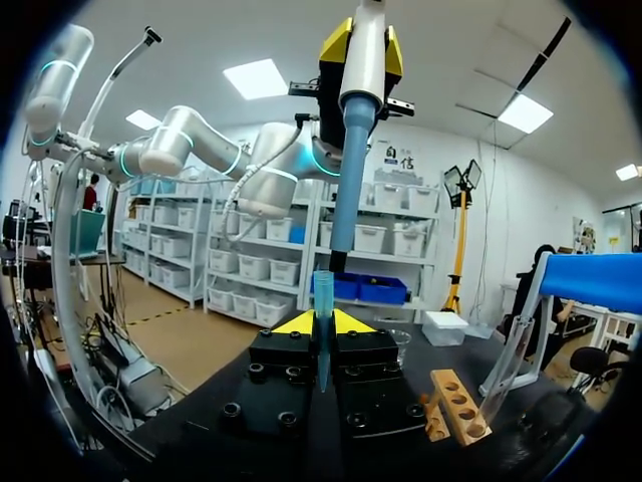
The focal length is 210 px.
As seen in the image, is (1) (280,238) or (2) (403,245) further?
(1) (280,238)

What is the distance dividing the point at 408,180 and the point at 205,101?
2.887 metres

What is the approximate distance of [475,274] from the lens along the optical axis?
205.0 cm

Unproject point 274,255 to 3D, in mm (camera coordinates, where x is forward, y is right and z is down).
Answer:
(2447, -602, 246)

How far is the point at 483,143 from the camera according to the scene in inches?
83.96

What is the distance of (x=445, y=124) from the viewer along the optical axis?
208.8 cm

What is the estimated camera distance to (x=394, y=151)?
2346 mm

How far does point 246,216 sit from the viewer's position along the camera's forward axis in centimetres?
206.5

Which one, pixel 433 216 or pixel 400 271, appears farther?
pixel 400 271

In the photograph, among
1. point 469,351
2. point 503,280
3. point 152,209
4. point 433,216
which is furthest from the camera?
point 152,209

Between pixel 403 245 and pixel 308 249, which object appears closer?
pixel 403 245

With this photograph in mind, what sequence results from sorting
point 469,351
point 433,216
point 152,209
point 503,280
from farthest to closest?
point 152,209 > point 503,280 > point 433,216 > point 469,351

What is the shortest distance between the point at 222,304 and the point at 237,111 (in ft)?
8.340

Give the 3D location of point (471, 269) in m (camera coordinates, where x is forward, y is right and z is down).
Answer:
(2.068, 1.752, 0.418)

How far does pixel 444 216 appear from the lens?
2166 millimetres

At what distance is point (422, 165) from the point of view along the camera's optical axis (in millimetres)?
2276

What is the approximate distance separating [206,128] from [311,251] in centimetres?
152.0

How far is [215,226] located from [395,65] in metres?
2.284

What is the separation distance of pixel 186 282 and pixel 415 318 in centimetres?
297.5

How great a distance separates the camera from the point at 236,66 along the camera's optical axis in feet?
4.925

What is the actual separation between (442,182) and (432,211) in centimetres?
31.2

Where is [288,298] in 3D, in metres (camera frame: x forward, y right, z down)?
(2.145, -0.390, 0.675)

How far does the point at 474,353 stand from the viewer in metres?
0.379
